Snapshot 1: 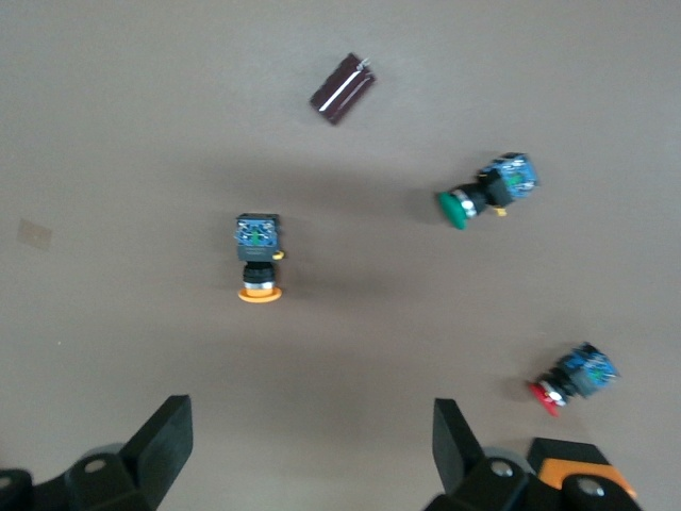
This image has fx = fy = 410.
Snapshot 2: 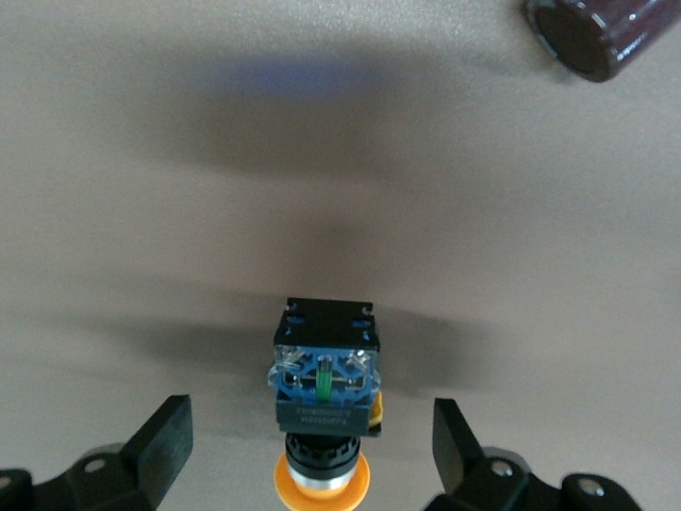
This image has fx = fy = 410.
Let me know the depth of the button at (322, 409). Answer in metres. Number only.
0.141
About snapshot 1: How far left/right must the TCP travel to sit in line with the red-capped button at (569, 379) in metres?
0.244 right
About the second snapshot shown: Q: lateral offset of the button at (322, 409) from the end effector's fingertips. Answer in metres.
0.003 right
